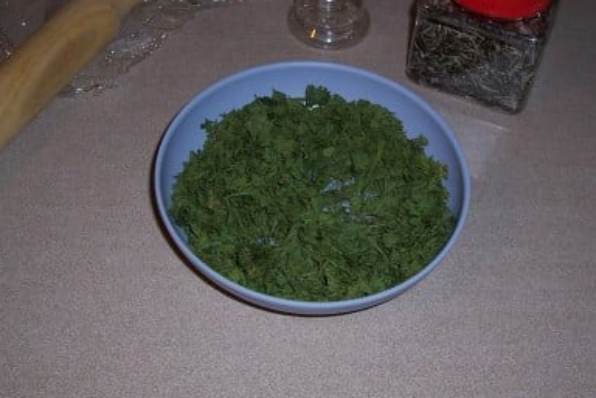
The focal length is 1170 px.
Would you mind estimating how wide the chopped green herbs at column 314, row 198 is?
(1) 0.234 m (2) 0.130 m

(2)

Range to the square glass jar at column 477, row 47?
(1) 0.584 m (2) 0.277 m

(1)

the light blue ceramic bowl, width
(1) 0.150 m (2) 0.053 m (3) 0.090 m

(1)

